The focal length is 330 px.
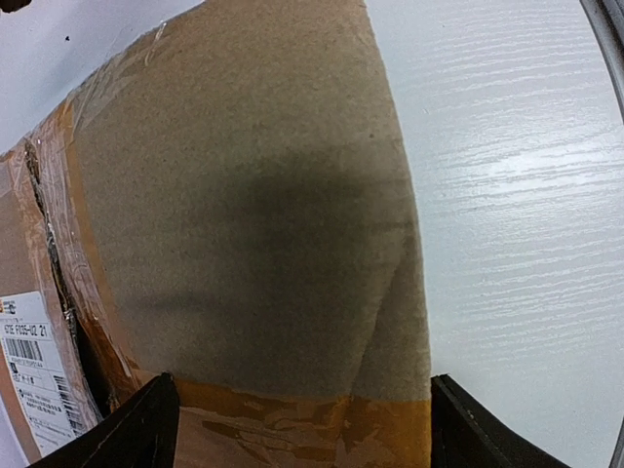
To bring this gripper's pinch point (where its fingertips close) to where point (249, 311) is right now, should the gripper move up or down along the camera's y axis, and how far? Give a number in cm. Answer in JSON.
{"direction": "up", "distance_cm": 2.0}

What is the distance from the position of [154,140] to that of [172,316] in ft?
0.261

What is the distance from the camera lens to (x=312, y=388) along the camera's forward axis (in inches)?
4.76

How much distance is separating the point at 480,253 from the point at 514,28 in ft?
0.325

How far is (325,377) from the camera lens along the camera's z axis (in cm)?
12.0

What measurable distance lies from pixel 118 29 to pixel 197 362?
0.222 metres

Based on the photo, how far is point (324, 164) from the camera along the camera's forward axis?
12.4cm

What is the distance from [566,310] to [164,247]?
173 mm

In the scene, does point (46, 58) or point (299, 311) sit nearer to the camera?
point (299, 311)

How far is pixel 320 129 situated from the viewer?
0.124 metres

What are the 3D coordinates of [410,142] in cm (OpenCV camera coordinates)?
(4.3, -3.4, 12.4)

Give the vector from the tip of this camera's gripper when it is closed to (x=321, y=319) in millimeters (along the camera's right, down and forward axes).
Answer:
(7, -19, 29)

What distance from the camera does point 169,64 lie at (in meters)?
0.139

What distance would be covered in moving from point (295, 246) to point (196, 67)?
3.67 inches

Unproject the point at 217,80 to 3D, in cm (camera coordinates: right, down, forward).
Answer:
(-3.7, -6.5, 13.2)

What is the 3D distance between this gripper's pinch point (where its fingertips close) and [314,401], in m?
0.032

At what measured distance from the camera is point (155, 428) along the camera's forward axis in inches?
3.14

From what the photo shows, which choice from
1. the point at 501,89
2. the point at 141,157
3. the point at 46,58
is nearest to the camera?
the point at 501,89

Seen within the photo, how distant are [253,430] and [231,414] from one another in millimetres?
12

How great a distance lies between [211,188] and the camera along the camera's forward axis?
0.433 feet

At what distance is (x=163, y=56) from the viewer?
141mm

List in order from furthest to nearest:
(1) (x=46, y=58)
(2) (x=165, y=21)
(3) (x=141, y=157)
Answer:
(1) (x=46, y=58)
(2) (x=165, y=21)
(3) (x=141, y=157)

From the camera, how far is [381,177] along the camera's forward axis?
12.2 cm

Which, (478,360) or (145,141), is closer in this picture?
(478,360)

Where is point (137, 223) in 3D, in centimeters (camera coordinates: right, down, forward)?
(-7.5, -0.2, 13.9)

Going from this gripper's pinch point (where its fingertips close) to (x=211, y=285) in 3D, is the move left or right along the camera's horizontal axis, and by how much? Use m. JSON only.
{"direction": "left", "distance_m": 0.037}
